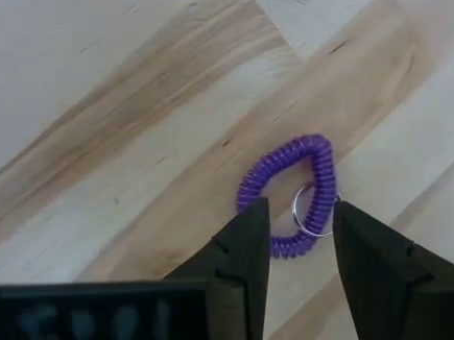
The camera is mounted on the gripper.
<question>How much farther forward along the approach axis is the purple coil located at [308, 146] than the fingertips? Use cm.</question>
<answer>The purple coil located at [308, 146]: 3.4 centimetres.</answer>
